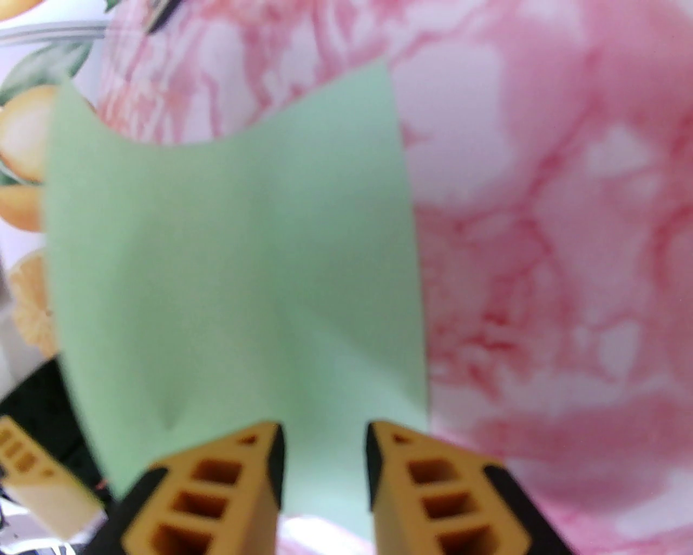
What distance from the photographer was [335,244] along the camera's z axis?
11.7 cm

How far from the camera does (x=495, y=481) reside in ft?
0.182

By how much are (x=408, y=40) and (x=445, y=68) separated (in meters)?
0.015

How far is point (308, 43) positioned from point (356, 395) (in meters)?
0.125

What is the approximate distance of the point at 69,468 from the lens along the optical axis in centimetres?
11.9

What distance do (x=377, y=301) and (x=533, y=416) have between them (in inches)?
2.27

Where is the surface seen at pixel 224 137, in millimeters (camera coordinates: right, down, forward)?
(-49, -59, 158)

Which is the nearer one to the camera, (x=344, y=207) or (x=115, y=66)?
(x=344, y=207)

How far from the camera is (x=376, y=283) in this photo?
0.352ft

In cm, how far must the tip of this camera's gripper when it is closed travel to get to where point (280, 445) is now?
1.6

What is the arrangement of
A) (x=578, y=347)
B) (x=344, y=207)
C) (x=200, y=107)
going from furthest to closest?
1. (x=200, y=107)
2. (x=344, y=207)
3. (x=578, y=347)

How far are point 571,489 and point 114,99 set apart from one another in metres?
0.516

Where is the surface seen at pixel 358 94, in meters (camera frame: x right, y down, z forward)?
(0.009, -0.050, 0.099)

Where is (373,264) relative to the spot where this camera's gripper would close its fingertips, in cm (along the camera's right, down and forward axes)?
(1.1, -4.9, 1.7)

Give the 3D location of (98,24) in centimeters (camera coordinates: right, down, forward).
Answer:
(-43.4, -45.3, 44.4)

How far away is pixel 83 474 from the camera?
12.4 cm

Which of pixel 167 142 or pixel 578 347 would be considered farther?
pixel 167 142

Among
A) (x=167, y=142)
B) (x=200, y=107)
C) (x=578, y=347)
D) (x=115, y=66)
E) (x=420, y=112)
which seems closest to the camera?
(x=578, y=347)

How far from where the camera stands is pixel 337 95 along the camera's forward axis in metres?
0.105

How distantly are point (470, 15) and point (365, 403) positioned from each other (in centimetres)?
12.4

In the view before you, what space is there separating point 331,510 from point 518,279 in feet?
0.491

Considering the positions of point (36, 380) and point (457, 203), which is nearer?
point (457, 203)

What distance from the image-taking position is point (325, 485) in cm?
14.9

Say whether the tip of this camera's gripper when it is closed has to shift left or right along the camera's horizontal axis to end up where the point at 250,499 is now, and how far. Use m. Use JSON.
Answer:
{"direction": "left", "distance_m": 0.017}

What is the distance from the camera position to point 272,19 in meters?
0.120

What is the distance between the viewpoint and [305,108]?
0.116 metres

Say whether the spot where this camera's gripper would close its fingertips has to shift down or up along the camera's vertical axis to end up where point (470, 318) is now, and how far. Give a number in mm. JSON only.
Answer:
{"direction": "up", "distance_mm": 35}
